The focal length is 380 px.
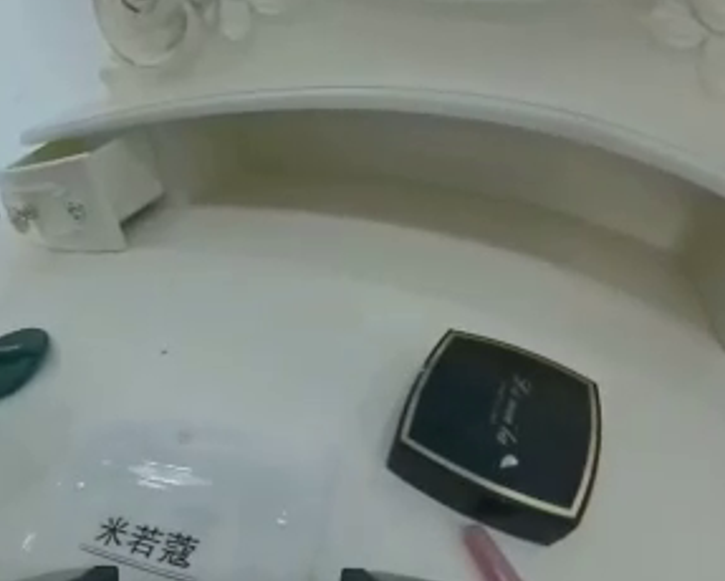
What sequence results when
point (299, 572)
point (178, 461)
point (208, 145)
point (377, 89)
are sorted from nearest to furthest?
point (299, 572), point (178, 461), point (377, 89), point (208, 145)

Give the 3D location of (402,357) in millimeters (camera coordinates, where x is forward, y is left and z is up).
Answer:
(173, -18, -29)

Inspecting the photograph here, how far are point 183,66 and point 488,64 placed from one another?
0.251 metres

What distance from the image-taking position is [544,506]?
10.3 centimetres

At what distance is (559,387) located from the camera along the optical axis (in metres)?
0.138

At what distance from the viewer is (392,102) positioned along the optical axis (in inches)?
7.66

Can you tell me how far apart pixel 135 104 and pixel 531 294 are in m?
0.271

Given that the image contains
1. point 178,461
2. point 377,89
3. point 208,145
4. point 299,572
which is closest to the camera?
point 299,572

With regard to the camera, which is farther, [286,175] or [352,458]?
[286,175]

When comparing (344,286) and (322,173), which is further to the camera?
(322,173)

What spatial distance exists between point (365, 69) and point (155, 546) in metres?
0.316

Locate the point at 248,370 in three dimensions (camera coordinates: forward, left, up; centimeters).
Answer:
(16.1, 4.9, -3.4)

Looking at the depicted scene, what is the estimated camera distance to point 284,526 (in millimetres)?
107

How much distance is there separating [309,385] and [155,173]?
23.2cm

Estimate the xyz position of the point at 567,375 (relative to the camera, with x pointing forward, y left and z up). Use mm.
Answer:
(144, -77, -28)

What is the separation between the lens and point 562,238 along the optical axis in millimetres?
269

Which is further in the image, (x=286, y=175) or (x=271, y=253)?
(x=286, y=175)

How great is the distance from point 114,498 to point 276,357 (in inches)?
3.65

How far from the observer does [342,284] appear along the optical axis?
0.707 ft

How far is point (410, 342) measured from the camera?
0.181 metres

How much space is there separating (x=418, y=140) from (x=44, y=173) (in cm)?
28.3

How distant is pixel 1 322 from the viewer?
0.592 feet

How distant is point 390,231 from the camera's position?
26.2cm
